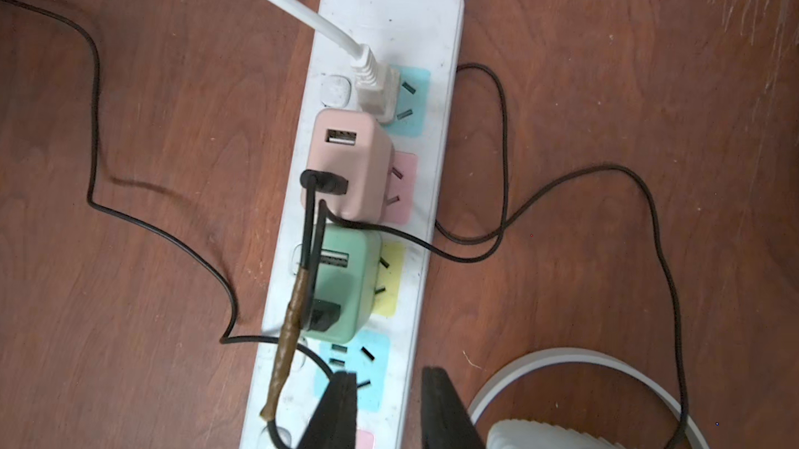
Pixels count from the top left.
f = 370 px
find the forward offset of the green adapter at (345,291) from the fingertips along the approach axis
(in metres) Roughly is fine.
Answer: Around 0.04 meters
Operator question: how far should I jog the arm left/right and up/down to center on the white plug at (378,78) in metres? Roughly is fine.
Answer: Left by 0.01 meters and up by 0.05 meters
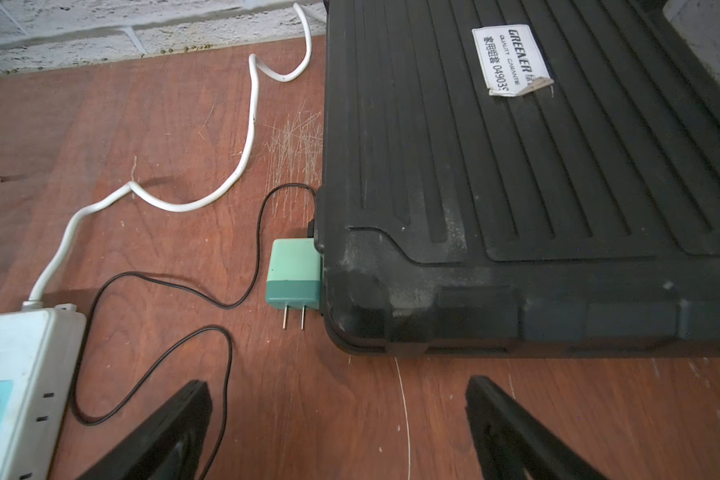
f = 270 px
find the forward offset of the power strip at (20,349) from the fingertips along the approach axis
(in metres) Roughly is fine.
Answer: Around 0.07 meters
